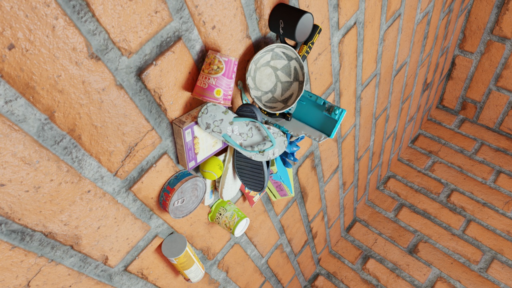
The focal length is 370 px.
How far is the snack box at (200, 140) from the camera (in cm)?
92.6
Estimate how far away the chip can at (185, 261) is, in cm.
112.4
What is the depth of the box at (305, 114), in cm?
106.9
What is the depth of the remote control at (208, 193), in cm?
108.7
